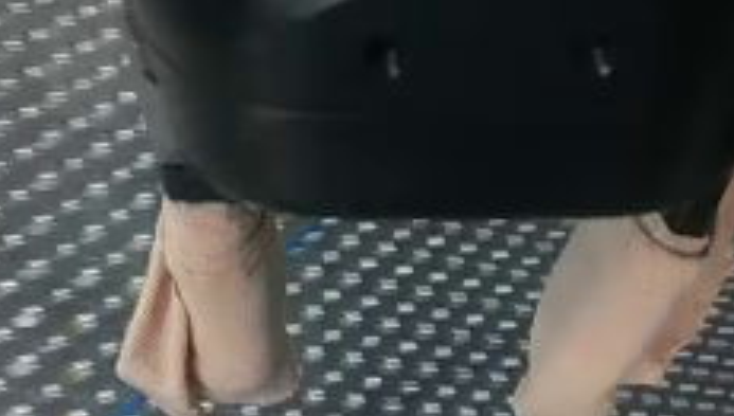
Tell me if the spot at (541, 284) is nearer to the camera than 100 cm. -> yes
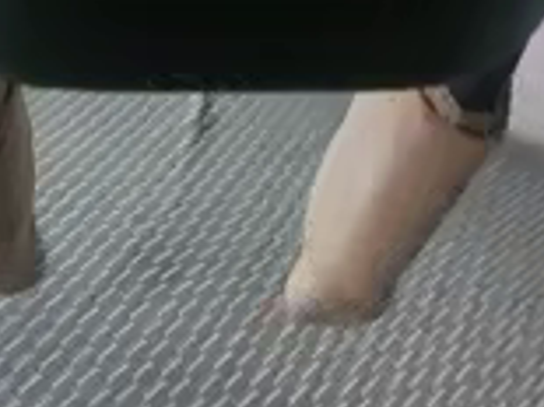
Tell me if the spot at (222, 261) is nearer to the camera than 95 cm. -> yes
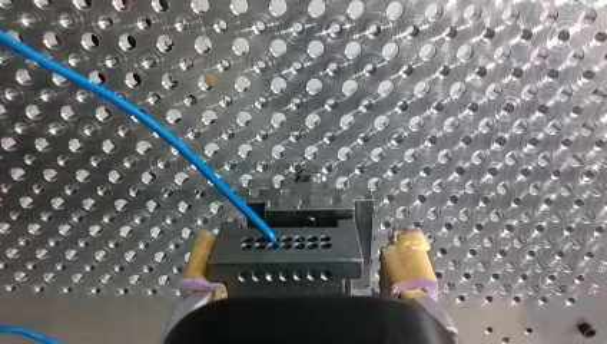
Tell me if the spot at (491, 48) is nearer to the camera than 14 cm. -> no
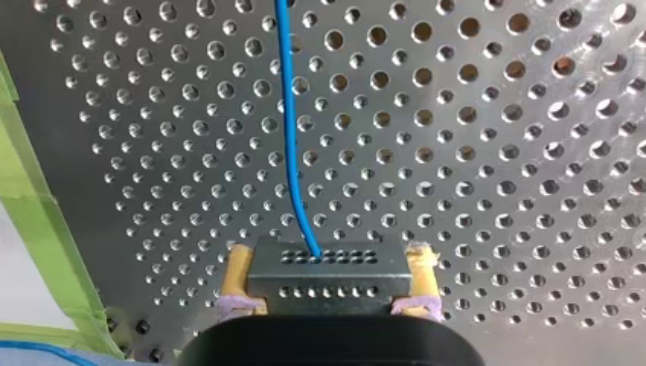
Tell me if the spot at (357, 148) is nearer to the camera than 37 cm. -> yes
